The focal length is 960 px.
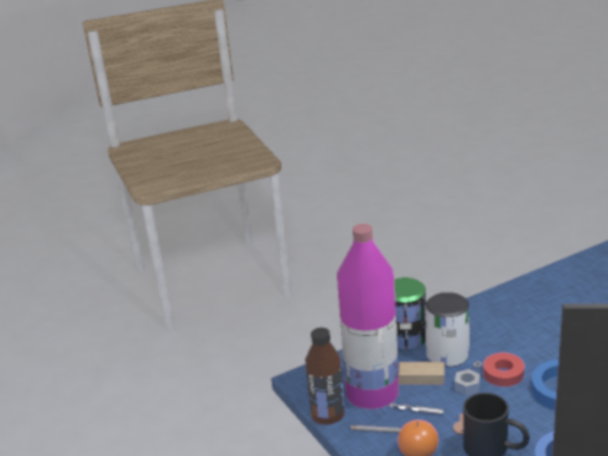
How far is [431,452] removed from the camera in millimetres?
1405

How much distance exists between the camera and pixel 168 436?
2519 millimetres

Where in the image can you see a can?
[410,312]

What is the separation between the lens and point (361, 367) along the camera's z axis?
4.932ft

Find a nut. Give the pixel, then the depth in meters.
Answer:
(467, 383), 1.544 meters

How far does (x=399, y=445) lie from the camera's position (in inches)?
55.94

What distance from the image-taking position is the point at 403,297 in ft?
5.305

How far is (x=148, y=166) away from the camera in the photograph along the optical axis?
2.883 metres

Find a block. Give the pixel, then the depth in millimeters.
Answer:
(422, 373), 1575 millimeters

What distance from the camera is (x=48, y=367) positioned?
111.55 inches

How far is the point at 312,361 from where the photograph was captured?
146.8 centimetres
